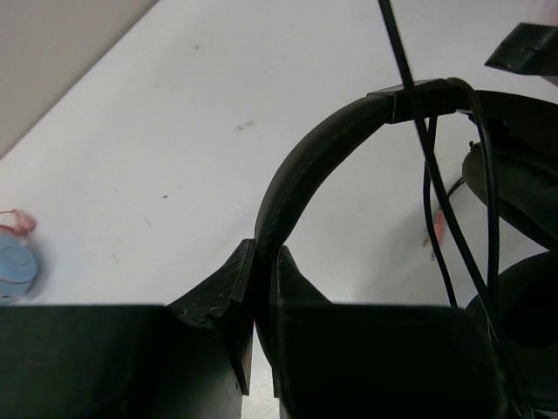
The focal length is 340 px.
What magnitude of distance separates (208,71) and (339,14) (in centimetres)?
18.9

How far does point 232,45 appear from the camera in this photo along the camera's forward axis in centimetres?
47.4

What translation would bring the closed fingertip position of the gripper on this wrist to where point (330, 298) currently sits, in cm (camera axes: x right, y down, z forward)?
(5.7, 6.9, 19.0)

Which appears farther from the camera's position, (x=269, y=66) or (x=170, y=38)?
(x=170, y=38)

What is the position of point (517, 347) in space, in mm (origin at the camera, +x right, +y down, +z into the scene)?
(118, 67, 167)

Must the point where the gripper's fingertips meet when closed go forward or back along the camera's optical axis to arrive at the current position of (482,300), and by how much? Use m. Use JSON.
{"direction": "forward", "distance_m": 0.028}

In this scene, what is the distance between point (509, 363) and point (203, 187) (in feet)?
1.15

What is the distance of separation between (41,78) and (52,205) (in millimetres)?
207

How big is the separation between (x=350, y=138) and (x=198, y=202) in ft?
1.07

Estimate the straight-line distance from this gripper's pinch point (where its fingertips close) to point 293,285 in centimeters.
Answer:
5.9

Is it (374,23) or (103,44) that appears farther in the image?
(103,44)

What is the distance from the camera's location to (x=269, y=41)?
0.45 metres

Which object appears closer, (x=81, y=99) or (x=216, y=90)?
(x=216, y=90)

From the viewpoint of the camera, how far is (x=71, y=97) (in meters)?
0.56

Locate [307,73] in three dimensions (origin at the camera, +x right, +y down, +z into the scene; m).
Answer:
(0.035, -0.171, 0.420)

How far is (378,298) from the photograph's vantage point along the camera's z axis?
325 mm

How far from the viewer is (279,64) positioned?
43.9cm

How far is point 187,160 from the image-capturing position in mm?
447

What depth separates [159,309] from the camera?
3.8cm

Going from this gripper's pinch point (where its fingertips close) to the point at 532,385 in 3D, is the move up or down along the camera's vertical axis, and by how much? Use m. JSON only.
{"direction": "down", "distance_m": 0.064}

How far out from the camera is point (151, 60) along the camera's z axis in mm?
523

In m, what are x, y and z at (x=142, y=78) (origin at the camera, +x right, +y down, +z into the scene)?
(-0.208, -0.205, 0.519)

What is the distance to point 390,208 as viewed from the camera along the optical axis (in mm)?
344

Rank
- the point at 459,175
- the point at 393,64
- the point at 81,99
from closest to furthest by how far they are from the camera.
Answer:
the point at 459,175, the point at 393,64, the point at 81,99

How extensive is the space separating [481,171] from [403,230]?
0.19m

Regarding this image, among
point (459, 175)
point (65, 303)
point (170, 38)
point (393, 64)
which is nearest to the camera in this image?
point (459, 175)

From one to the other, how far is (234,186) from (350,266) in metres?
0.17
